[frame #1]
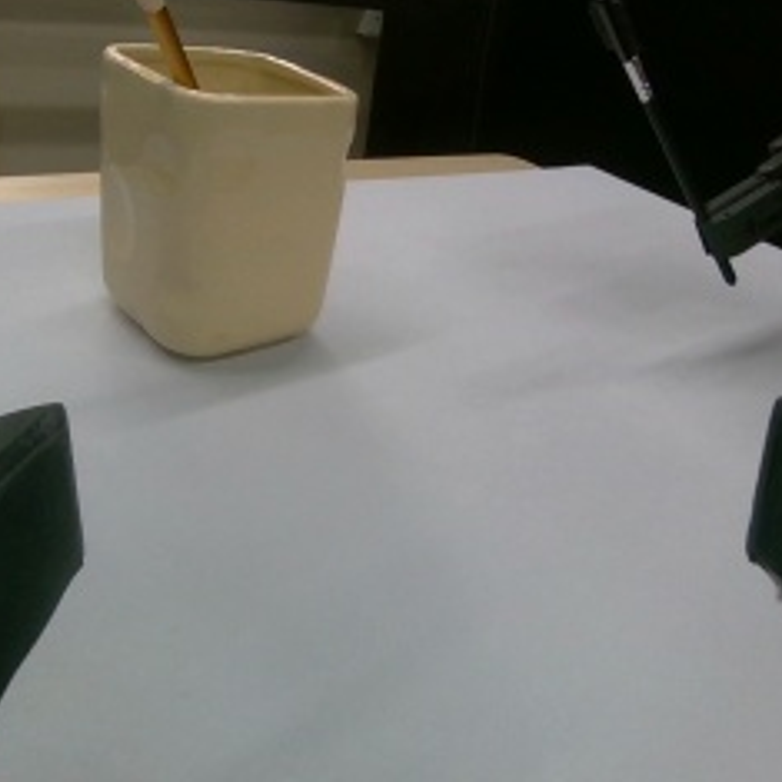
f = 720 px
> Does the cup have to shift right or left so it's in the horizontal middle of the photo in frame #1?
right
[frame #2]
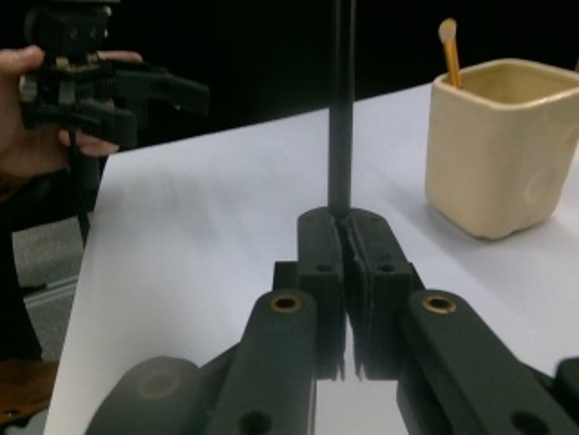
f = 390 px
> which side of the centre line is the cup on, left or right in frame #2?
right
